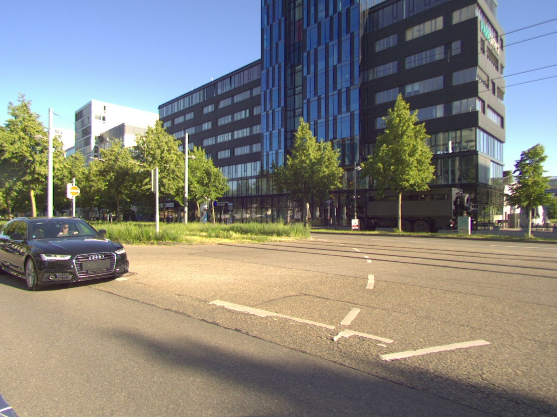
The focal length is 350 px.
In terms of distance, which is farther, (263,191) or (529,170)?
(263,191)

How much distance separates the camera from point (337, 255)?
471 inches

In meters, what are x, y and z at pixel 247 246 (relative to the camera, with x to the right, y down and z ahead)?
(-1.43, 1.68, 15.80)

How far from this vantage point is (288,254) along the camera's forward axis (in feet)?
40.0

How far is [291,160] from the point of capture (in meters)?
36.0

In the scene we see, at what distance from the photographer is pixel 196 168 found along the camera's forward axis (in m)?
49.0

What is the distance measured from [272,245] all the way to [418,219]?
19.8 metres

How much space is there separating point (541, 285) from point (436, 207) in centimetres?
2469

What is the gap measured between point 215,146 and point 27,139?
45108 mm

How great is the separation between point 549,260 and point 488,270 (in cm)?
368

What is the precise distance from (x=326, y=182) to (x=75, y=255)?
29.4 metres

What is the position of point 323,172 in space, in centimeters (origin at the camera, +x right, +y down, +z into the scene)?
(444, -354, 3529)

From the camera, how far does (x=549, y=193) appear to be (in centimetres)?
2222

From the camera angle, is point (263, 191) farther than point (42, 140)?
Yes

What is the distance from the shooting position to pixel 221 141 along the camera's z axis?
68420mm

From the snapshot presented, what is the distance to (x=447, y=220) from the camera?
29775mm

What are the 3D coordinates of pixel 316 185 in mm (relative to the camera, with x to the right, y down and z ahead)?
(3790, -2256, 35265)

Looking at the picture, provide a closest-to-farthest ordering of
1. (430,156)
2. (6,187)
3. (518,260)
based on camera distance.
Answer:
(518,260) → (430,156) → (6,187)

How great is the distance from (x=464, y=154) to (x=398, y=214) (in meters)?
13.1

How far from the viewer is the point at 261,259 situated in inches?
441

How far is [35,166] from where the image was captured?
997 inches

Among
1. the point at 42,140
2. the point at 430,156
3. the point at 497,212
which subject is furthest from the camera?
the point at 497,212

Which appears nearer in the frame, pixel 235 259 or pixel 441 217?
pixel 235 259
